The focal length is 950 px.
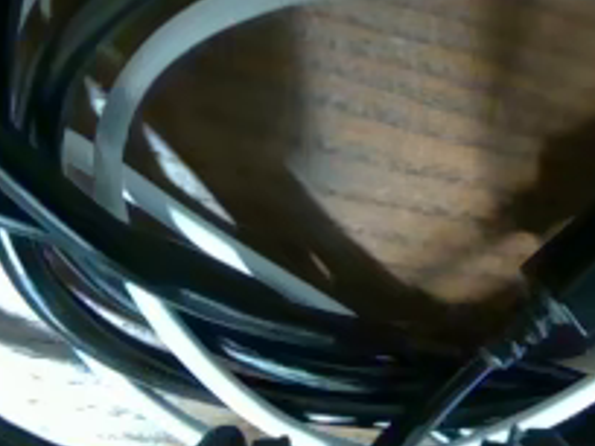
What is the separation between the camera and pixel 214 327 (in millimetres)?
108

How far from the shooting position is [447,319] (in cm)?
13.1

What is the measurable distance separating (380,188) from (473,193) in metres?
0.012

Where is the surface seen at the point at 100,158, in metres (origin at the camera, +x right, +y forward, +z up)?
(-0.020, 0.098, 0.007)

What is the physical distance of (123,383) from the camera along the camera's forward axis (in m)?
0.128

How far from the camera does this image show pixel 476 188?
0.390 feet

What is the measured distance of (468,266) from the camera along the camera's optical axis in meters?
0.126

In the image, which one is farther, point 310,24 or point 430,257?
point 430,257

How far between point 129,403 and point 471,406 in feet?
0.151

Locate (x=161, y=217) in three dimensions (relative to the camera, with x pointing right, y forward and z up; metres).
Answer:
(-0.015, 0.111, 0.001)

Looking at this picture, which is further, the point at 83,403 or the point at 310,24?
the point at 83,403

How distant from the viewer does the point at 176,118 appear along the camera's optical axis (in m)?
0.106

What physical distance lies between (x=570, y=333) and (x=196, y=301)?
0.145 feet

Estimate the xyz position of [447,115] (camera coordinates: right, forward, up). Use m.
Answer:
(0.018, 0.112, 0.013)

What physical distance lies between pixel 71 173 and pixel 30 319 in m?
0.025

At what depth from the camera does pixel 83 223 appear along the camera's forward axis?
9.2cm

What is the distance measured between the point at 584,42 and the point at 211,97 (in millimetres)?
44

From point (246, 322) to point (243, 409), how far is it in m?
0.012

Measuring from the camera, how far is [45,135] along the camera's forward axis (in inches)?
3.57

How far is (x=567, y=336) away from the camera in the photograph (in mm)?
112
